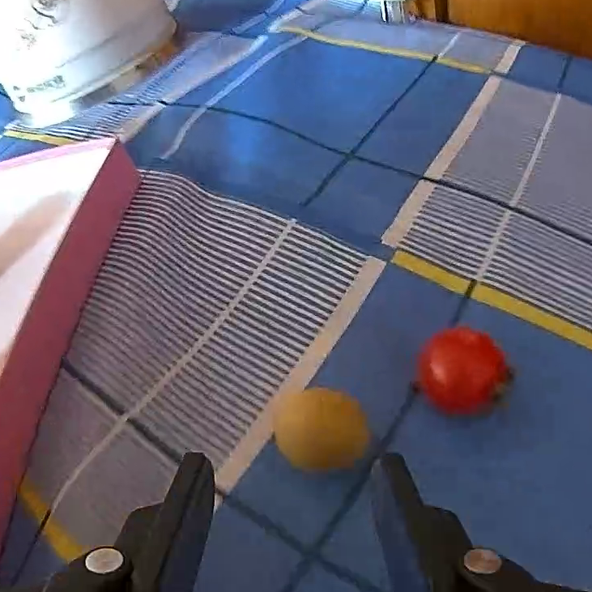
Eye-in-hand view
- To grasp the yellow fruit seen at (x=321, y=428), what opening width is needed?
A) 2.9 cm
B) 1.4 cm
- A) 2.9 cm
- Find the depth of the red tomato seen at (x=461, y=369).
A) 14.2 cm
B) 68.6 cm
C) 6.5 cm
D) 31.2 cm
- A) 14.2 cm
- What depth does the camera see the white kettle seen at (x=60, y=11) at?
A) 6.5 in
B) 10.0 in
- B) 10.0 in
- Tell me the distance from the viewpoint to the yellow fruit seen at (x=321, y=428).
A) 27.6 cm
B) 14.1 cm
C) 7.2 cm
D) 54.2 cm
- B) 14.1 cm
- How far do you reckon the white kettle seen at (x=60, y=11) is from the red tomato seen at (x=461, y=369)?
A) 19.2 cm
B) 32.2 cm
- B) 32.2 cm
